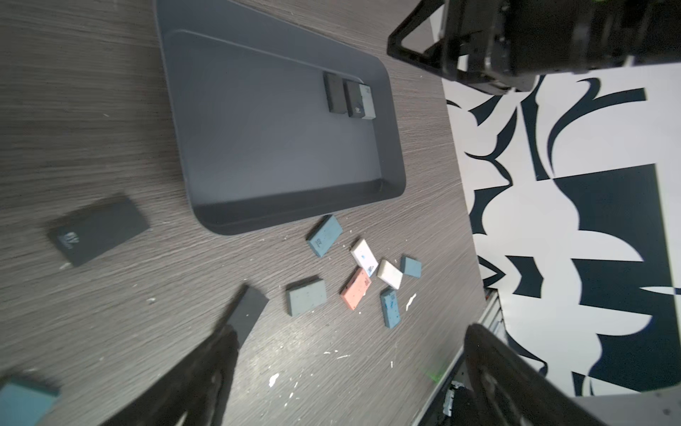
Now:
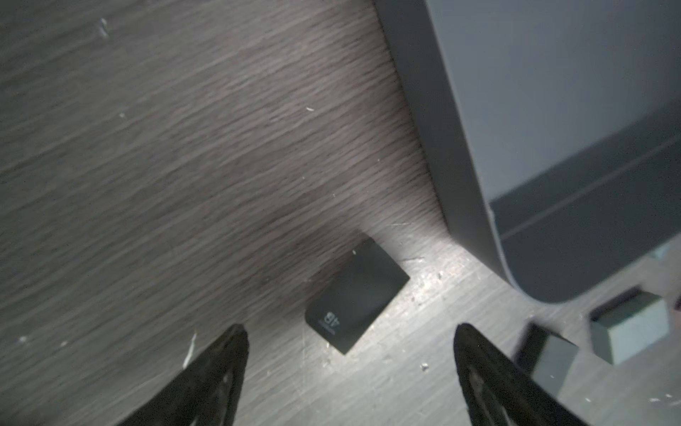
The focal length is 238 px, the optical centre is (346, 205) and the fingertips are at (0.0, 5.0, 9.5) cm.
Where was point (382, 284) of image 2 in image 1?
[127, 225]
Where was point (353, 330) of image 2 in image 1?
[90, 251]
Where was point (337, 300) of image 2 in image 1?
[83, 226]
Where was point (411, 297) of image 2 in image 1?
[153, 246]
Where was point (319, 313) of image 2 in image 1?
[61, 232]
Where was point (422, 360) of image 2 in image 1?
[150, 295]
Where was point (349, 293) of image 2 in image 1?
[95, 223]
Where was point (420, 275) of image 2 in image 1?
[164, 234]
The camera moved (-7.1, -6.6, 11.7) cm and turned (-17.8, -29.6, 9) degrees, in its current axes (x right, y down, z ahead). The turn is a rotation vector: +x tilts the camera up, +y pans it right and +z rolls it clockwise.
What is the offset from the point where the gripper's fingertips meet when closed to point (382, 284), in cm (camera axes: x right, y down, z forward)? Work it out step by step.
In image 1: (127, 225)
Lens distortion: small
Without the rotation = (127, 225) rotated by (17.8, 29.6, -9) degrees = (290, 171)
Disparity in y = 171 − 284 = -113 px
Pixels from centre = 171 − 205 = -34 px
Depth = (focal length × move down − pixels from centre × move ahead) / disparity = (238 × (-6.6) − (-34) × 11.7) / (-113) = (-1570.8 − (-397.8)) / (-113) = -1173 / (-113) = 10.4 cm
Right of the camera ≈ 1.6 cm
Down from the camera ≈ 3.3 cm
Offset = (right, down, depth) − fingertips = (1.6, 3.3, 10.4) − (0.0, 5.0, 9.5) = (1.6, -1.7, 0.9) cm
Between the fingers? no
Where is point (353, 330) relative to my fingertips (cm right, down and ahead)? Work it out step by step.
In image 1: (90, 251)
Lens distortion: small
Without the rotation = (90, 251) rotated by (17.8, 29.6, -9) degrees = (276, 193)
Disparity in y = 193 − 330 = -137 px
Pixels from centre = 193 − 205 = -12 px
Depth = (focal length × move down − pixels from centre × move ahead) / disparity = (238 × (-6.6) − (-12) × 11.7) / (-137) = (-1570.8 − (-140.4)) / (-137) = -1430.4 / (-137) = 10.4 cm
Right of the camera ≈ 0.3 cm
Down from the camera ≈ 5.1 cm
Offset = (right, down, depth) − fingertips = (0.3, 5.1, 10.4) − (0.0, 5.0, 9.5) = (0.3, 0.1, 0.9) cm
Between the fingers? maybe
